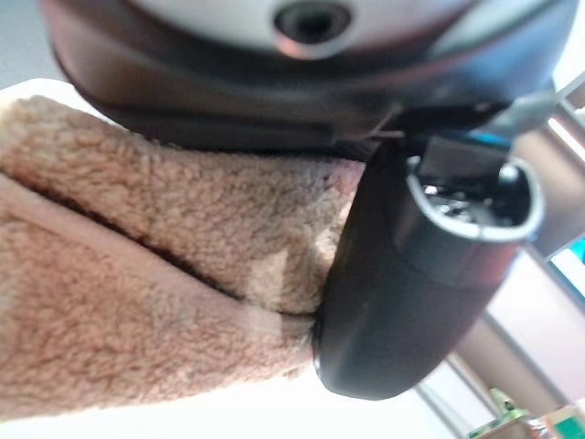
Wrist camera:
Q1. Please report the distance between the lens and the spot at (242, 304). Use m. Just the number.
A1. 0.087

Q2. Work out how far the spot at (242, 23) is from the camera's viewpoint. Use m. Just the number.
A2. 0.042

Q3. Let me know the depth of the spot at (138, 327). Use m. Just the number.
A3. 0.082

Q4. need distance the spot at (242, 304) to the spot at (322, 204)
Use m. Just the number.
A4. 0.040

